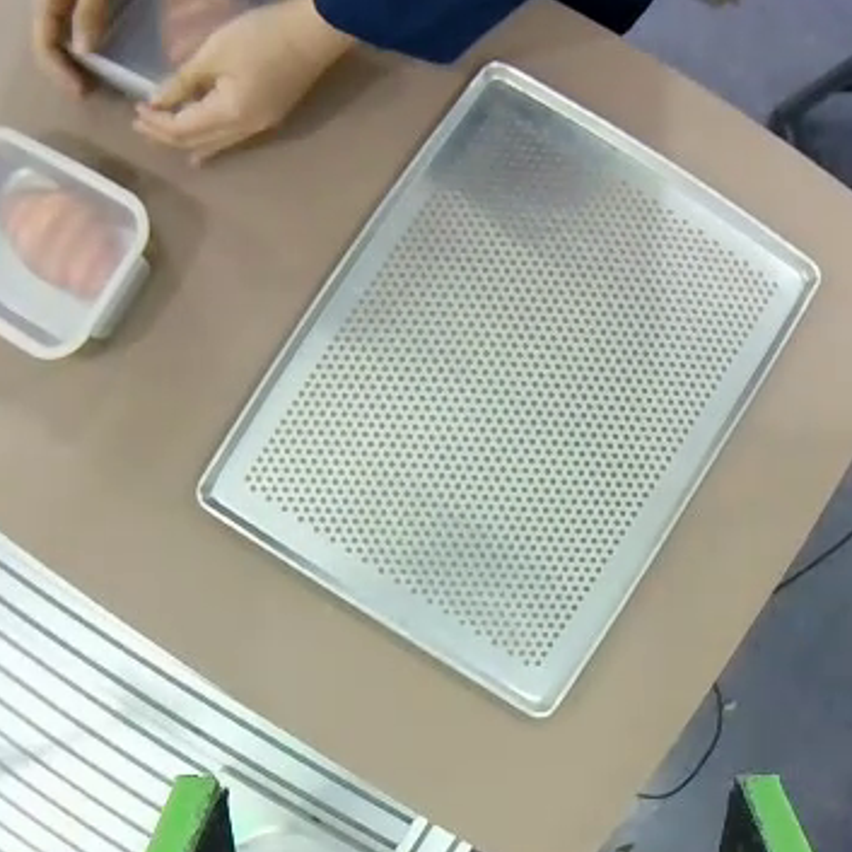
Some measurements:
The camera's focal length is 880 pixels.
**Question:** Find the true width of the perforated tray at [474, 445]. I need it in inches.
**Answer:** 12.1 inches

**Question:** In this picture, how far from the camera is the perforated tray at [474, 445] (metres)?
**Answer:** 0.626 metres

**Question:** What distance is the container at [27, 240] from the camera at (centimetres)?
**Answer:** 56.5 centimetres

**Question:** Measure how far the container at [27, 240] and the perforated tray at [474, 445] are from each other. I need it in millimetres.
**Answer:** 372 millimetres

